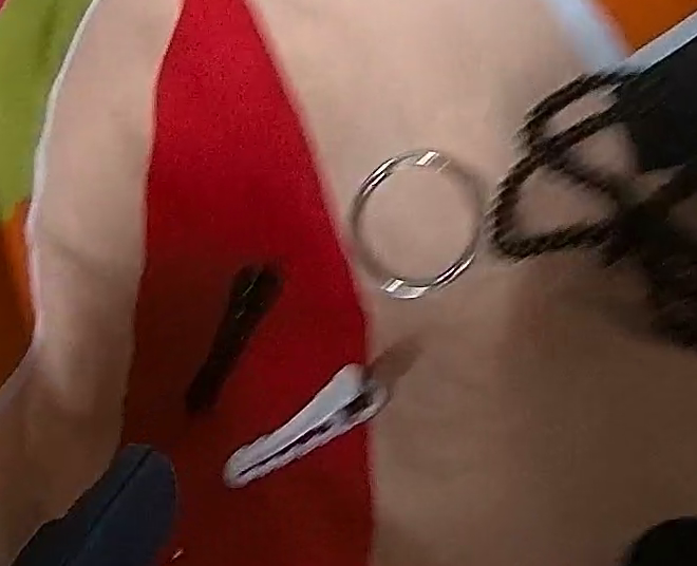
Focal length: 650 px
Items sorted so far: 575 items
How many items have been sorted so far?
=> So far, 575 items have been sorted.
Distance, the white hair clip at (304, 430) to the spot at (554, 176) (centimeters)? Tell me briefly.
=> approx 10.9cm
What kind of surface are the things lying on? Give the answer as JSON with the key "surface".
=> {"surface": "a beige surface with a bright red section"}
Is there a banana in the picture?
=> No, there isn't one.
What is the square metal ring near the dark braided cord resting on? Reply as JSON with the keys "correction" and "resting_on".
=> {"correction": "the metal ring is round, not square", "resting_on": "a beige surface"}
